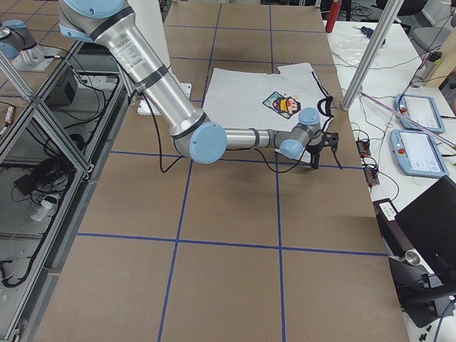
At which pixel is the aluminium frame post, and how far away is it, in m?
(390, 11), 1.011 m
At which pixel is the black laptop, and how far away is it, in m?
(427, 224), 0.878 m
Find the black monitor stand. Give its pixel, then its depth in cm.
(418, 288), 97.8 cm
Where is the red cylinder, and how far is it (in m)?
(335, 11), 1.979 m
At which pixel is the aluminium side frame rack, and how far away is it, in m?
(52, 134), 1.733 m
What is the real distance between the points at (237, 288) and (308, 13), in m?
2.090
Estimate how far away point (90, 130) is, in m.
2.311
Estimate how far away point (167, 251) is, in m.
0.997
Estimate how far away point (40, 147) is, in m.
2.196
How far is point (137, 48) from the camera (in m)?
0.599
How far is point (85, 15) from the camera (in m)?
0.534
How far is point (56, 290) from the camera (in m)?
0.924
